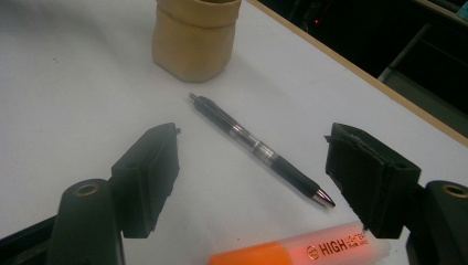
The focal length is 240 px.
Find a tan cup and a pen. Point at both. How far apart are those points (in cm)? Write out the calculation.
Tan cup: pixel (195, 22), depth: about 19.4 cm
Pen: pixel (206, 107), depth: about 20.9 cm
Offset in the image plane: about 6.8 cm
Depth offset = 20.9 - 19.4 = 1.5 cm
Straight-line distance = sqrt(offset in the image plane^2 + depth offset^2) = sqrt(6.8^2 + 1.5^2) = 7.0 cm
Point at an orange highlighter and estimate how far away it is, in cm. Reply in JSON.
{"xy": [338, 245], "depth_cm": 14.3}
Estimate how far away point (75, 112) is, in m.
0.17
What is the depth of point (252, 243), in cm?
14.5
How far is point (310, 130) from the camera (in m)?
0.24
